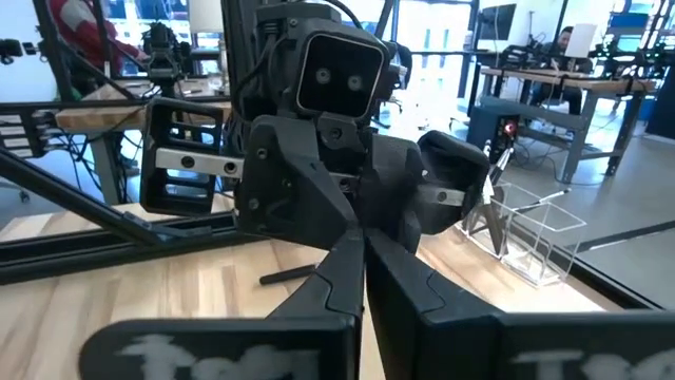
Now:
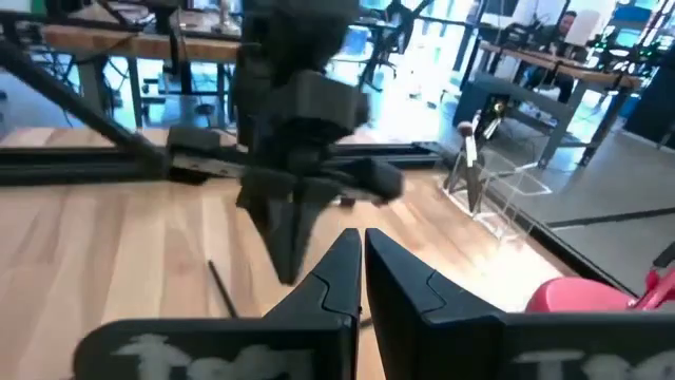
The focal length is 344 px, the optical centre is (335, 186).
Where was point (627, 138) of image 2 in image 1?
[651, 141]
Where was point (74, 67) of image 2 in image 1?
[88, 145]
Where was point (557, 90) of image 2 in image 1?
[567, 103]
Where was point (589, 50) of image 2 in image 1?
[592, 60]
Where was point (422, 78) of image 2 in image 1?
[428, 110]
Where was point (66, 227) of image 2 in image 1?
[48, 328]
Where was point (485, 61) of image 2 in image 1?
[488, 85]
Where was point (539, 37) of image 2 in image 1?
[538, 55]
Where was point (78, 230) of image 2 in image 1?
[60, 331]
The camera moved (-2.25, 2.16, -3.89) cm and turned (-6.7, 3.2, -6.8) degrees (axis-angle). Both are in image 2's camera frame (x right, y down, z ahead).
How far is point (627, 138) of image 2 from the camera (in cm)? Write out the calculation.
In image 1: (651, 141)
Lens distortion: small
With the camera's turn undone = (651, 141) rotated by (6.7, -3.2, 6.8) degrees = (627, 138)
Parallax in x = 627 - 627 = 0 px, too small to triangulate
Depth by eye ≈ 415.0 cm
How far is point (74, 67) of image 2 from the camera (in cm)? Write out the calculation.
In image 1: (88, 145)
Lens distortion: small
With the camera's turn undone = (88, 145) rotated by (6.7, -3.2, 6.8) degrees = (60, 68)
Parallax in x = 60 - 74 = -14 px
Pixels from centre = 60 - 335 = -275 px
Depth = (focal length * move right - pixels from centre * move ahead) / parallax = (344 * (-2.25) - (-275) * (-3.89)) / (-14) = (-774 - 1069.75) / (-14) = -1843.75 / (-14) = 131.7 cm
